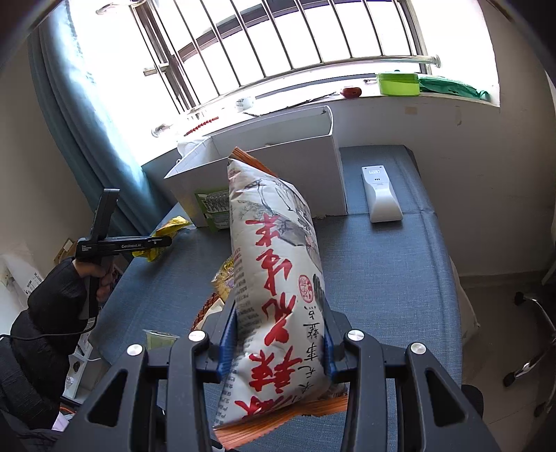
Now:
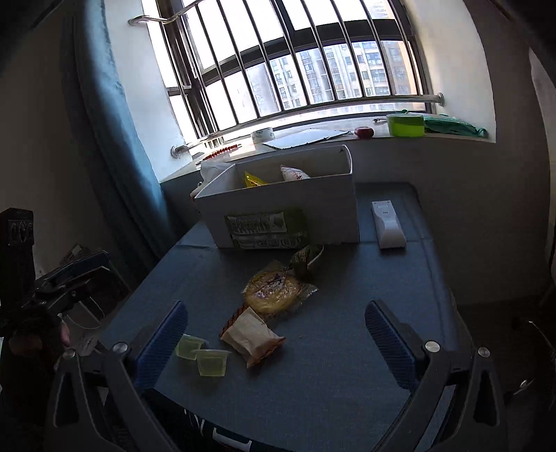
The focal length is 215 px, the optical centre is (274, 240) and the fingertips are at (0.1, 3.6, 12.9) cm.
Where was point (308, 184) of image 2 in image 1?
[283, 149]
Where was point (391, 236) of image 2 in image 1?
[384, 207]
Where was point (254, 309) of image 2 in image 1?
[224, 300]
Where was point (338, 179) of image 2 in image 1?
[316, 142]
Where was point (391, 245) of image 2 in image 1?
[384, 219]
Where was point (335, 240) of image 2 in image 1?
[318, 212]
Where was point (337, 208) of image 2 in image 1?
[315, 176]
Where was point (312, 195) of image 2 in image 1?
[288, 162]
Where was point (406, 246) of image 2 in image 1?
[402, 219]
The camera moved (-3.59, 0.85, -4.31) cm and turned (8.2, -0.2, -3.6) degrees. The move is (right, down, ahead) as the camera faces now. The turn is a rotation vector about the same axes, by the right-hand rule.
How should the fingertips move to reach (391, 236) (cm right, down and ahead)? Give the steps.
In image 1: (384, 207)
Lens distortion: too large to triangulate
Depth ≈ 29.2 cm
Right of the camera ≈ 17.9 cm
Down from the camera ≈ -0.7 cm
From the fingertips = (right, down, depth) - fingertips = (17.9, -0.7, 29.2) - (0.1, 3.6, 12.9) = (17.8, -4.3, 16.3) cm
Would the fingertips close on that exact spot? no
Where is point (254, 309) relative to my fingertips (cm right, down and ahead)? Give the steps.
In image 1: (224, 300)
Lens distortion: small
With the camera's turn undone = (224, 300) rotated by (-8.2, 0.2, 3.6) degrees = (217, 331)
Shift in x = 217 - 254 = -37 px
Pixels from centre = 217 - 274 = -57 px
Depth = (focal length · move right - pixels from centre · move ahead) / shift = (215 · (-3.59) - (-57) · (-4.31)) / (-37) = (-771.85 - 245.67) / (-37) = -1017.52 / (-37) = 27.5 cm
Right of the camera ≈ -2.6 cm
Down from the camera ≈ 9.2 cm
From the fingertips = (right, down, depth) - fingertips = (-2.6, 9.2, 27.5) - (0.1, 3.6, 12.9) = (-2.7, 5.6, 14.6) cm
Would the fingertips close on that exact spot? no
